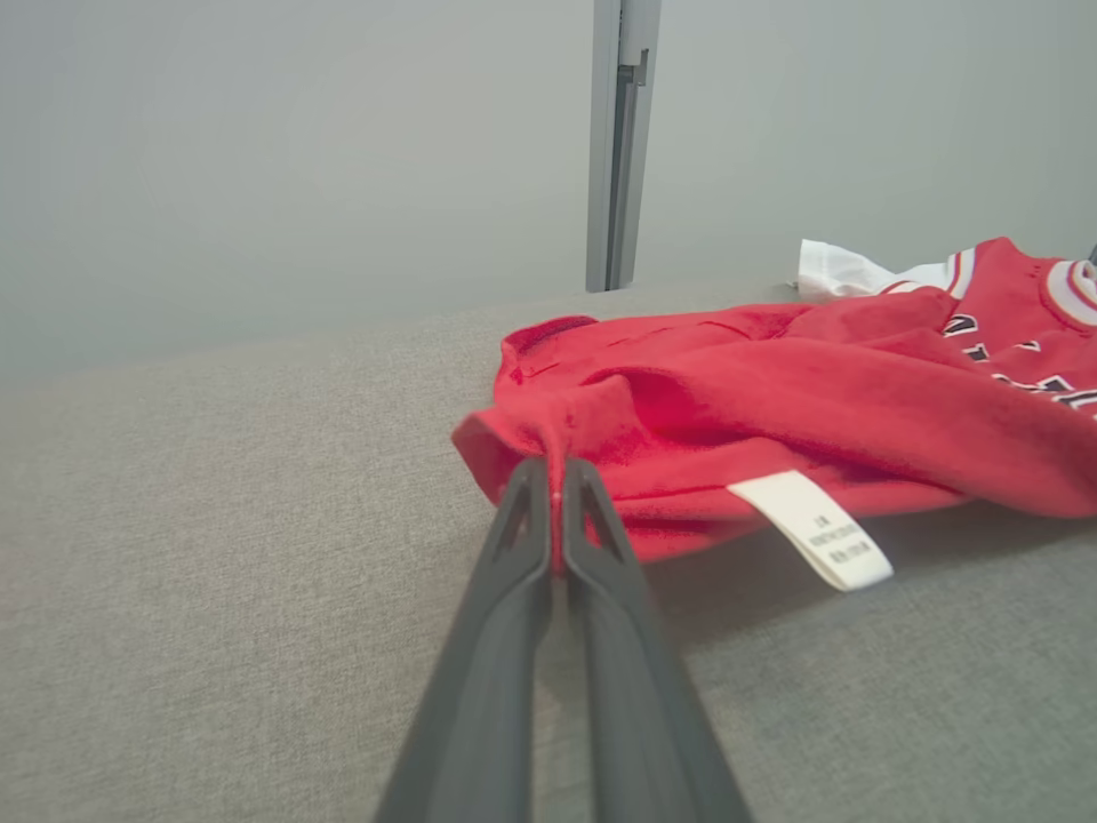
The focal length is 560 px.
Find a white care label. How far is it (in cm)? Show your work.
Position in the image: (791, 501)
Edge pixels: (762, 477), (875, 582)
Size in the image = √((875 - 762)² + (582 - 477)²) = 154 px
True size ≈ 3.1 cm
Depth = focal length × true size / size in the image = 560 × 3.1 / 154 = 11.3 cm
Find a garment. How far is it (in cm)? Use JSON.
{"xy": [949, 390], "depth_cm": 15.6}
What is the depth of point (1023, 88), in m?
0.723
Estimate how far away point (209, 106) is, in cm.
46.2
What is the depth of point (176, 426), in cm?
25.7
